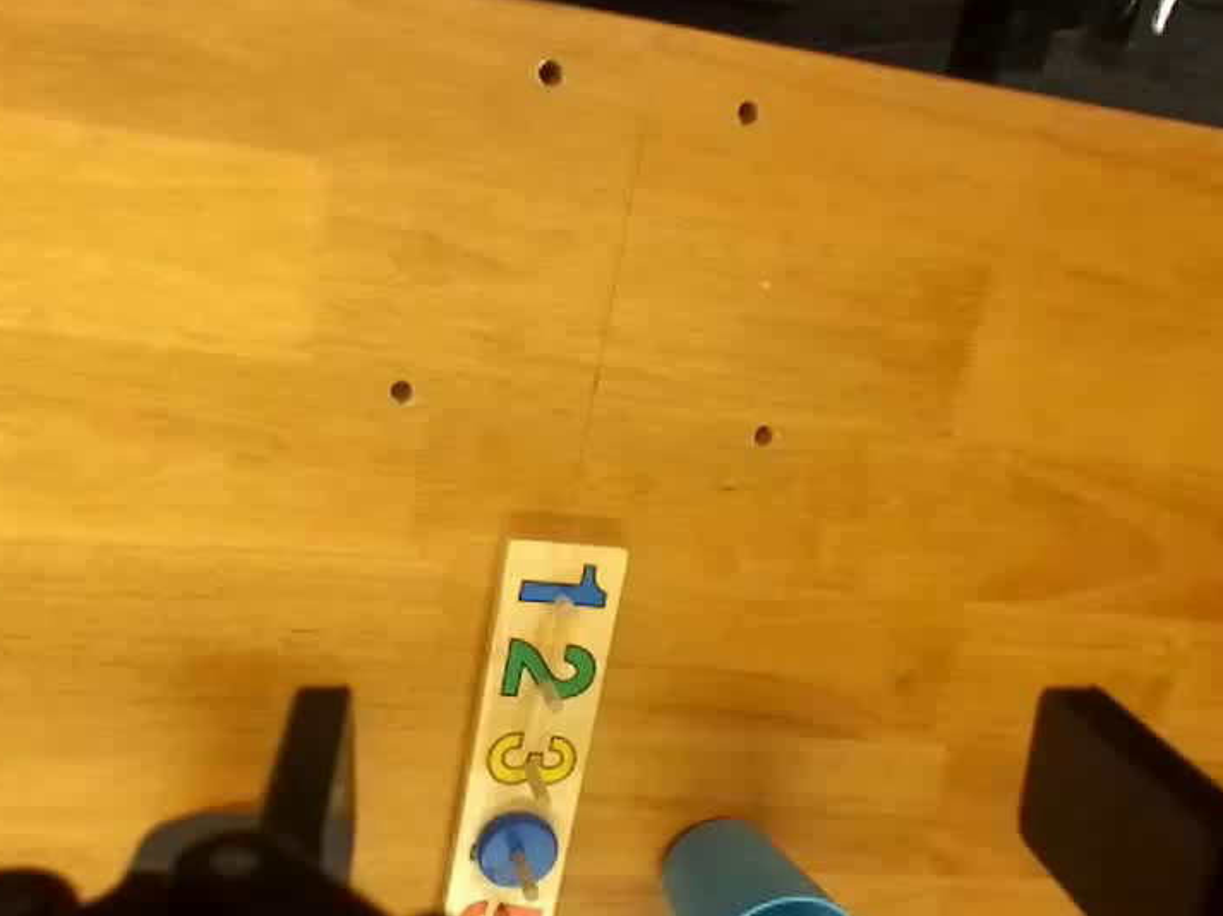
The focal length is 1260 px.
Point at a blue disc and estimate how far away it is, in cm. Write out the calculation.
Pixel: (512, 839)
Opposite edges: (470, 850), (558, 850)
Size in pixels = 558 - 470 = 88 px
True size ≈ 4.0 cm
Depth = focal length × true size / size in pixels = 1260 × 4.0 / 88 = 57.3 cm
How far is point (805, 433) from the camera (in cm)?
54.8
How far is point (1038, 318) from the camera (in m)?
0.548
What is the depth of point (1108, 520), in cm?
58.8
